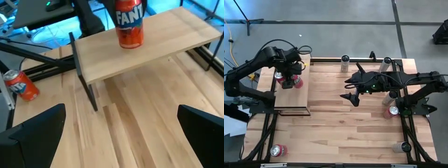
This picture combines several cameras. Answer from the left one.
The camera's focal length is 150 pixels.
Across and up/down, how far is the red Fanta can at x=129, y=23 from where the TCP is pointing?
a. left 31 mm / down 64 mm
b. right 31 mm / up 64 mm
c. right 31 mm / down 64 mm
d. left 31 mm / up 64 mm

b. right 31 mm / up 64 mm

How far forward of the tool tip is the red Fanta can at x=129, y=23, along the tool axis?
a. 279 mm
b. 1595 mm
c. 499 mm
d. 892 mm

a. 279 mm

